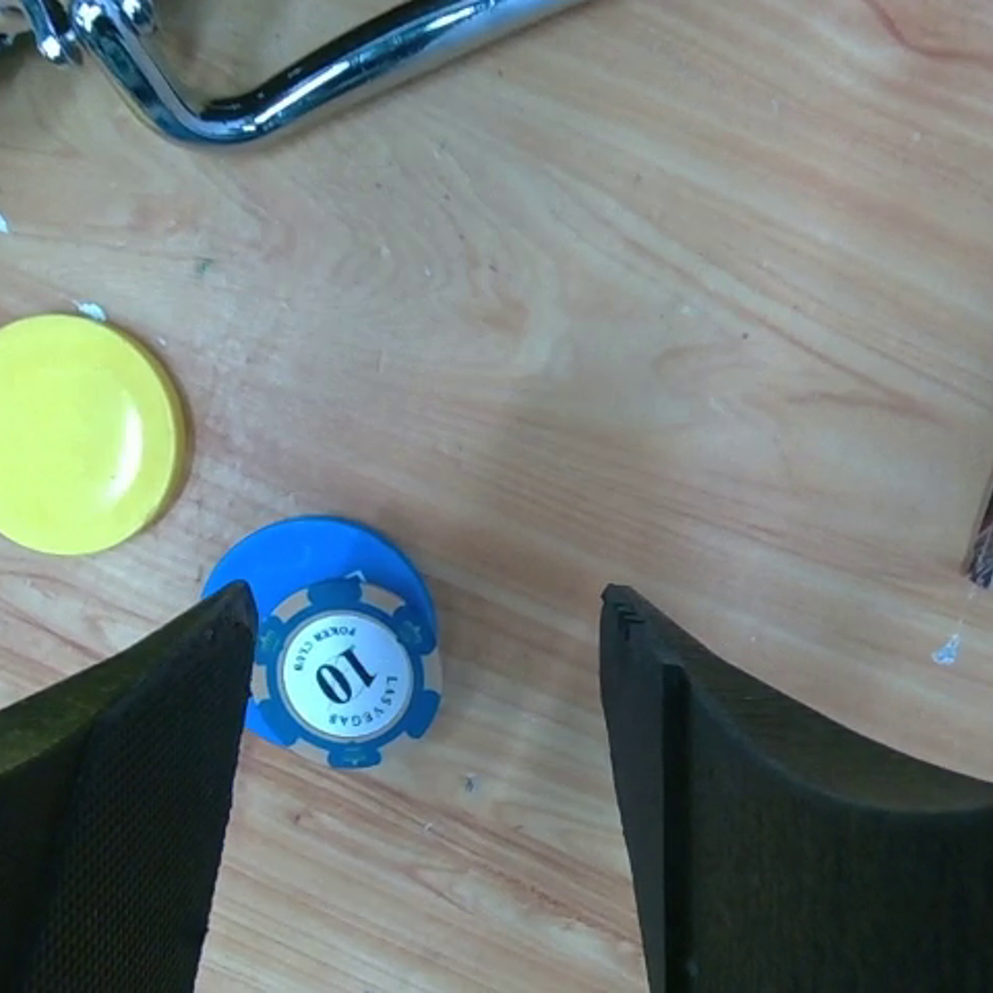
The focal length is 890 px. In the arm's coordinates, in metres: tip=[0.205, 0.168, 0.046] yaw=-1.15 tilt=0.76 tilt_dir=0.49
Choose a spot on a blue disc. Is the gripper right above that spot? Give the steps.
Blue disc: pixel (301, 551)
Spot straight below the gripper: (449, 565)
Error right in the image ≈ -0.029 m
Error up in the image ≈ 0.003 m
Image right, in the arm's axes = (cos(yaw), sin(yaw)) = (cos(-1.15), sin(-1.15)) = (0.408, -0.913)
Image up, in the arm's axes = (-sin(yaw), cos(yaw)) = (0.913, 0.408)
Move = error right · image right + error up · image up = -0.029 · (0.408, -0.913) + 0.003 · (0.913, 0.408) = (-0.009, 0.028) m
Target = tip + move = (0.205, 0.168) + (-0.009, 0.028) = (0.196, 0.196) m
Length of the move = √((-0.009)² + 0.028²) = 0.029 m
Lined up (within 0.02 m)? 0.029 ≥ 0.02, so no
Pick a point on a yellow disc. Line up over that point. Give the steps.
Yellow disc: pixel (67, 433)
Spot straight below the gripper: (449, 565)
Error right in the image ≈ -0.078 m
Error up in the image ≈ 0.027 m
Image right, in the arm's axes = (cos(yaw), sin(yaw)) = (cos(-1.15), sin(-1.15)) = (0.408, -0.913)
Image up, in the arm's axes = (-sin(yaw), cos(yaw)) = (0.913, 0.408)
Move = error right · image right + error up · image up = -0.078 · (0.408, -0.913) + 0.027 · (0.913, 0.408) = (-0.007, 0.082) m
Target = tip + move = (0.205, 0.168) + (-0.007, 0.082) = (0.198, 0.250) m
Length of the move = √((-0.007)² + 0.082²) = 0.082 m
Lined up to begin with (within 0.02 m)? 0.082 ≥ 0.02, so no
